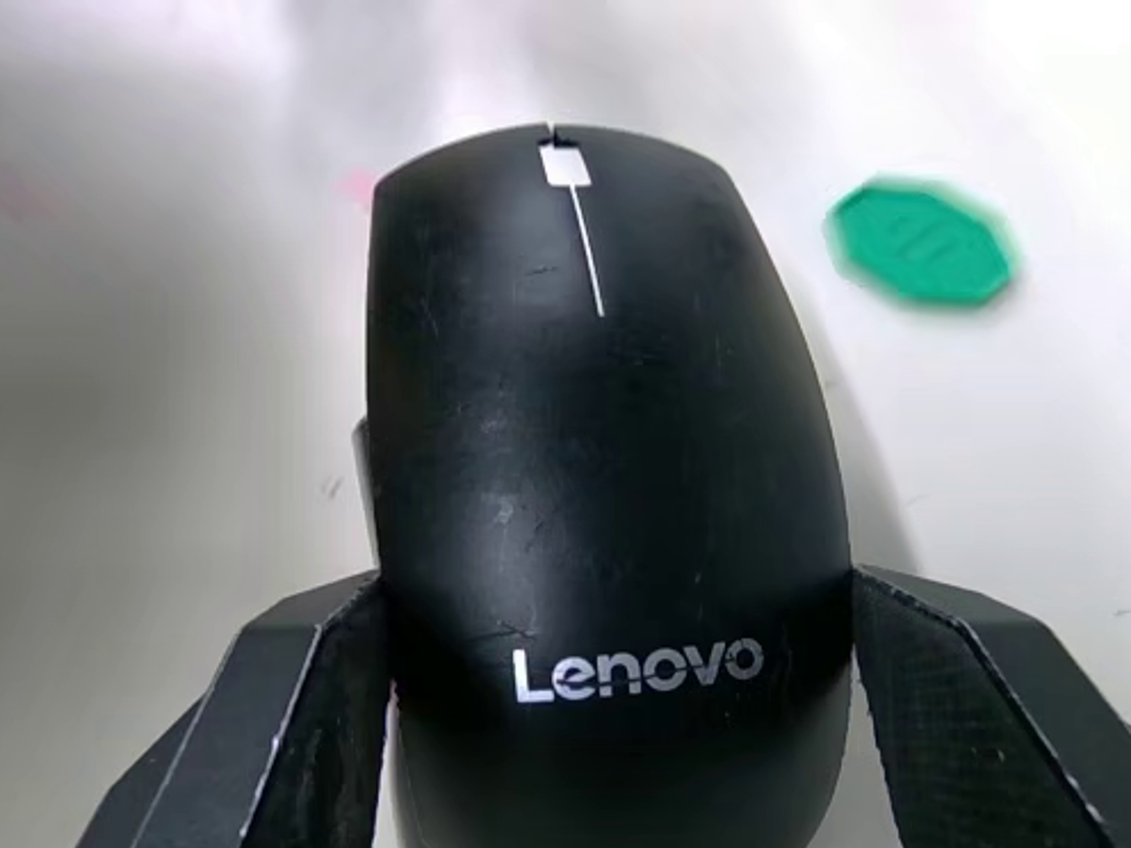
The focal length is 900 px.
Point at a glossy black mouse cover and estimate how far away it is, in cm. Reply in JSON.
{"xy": [603, 461], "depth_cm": 9.1}
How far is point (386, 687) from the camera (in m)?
0.09
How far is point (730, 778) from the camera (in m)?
0.09
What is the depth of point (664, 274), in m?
0.10
